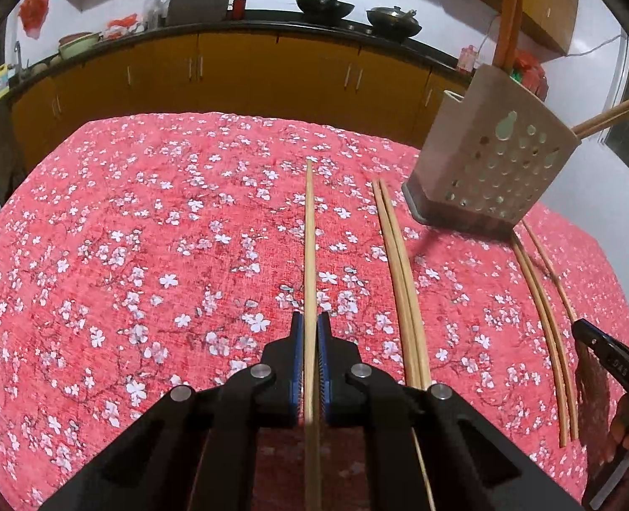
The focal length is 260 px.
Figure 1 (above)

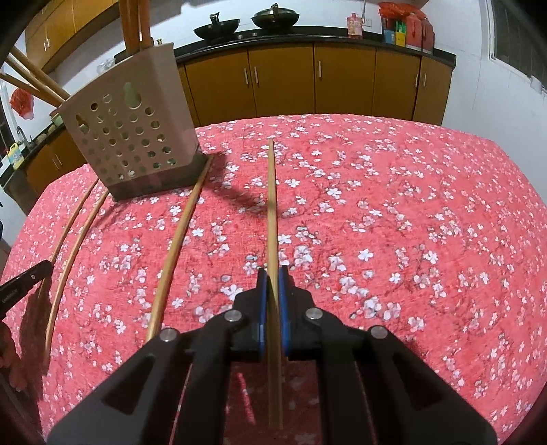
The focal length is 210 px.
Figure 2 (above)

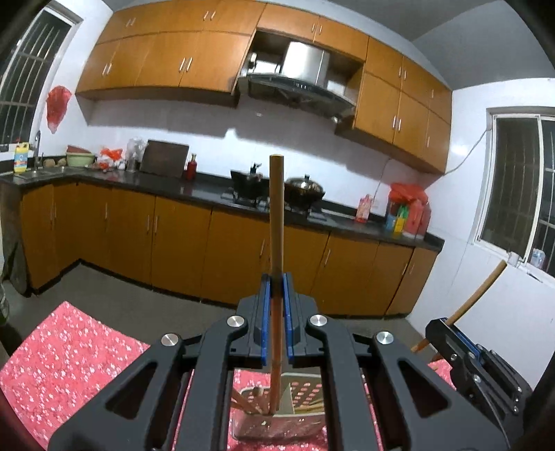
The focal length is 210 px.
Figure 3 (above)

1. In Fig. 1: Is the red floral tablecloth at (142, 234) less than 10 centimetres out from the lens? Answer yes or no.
No
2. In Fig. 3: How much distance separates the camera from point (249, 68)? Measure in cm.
The depth is 147.6 centimetres.
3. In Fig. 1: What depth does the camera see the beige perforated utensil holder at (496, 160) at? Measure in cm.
It's roughly 15.1 centimetres from the lens.
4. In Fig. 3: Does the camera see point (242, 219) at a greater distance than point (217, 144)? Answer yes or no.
No
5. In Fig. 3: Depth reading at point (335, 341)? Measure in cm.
The camera is 6.3 centimetres from point (335, 341).
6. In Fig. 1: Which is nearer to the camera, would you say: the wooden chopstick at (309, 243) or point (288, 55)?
the wooden chopstick at (309, 243)
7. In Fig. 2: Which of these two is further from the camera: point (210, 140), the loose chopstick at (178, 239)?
Probably point (210, 140).
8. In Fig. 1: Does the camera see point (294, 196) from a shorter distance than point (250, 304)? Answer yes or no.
No
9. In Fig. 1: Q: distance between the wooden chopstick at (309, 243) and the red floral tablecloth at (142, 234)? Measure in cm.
Roughly 11.2 centimetres.
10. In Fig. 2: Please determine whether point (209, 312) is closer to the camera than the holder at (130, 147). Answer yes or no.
Yes
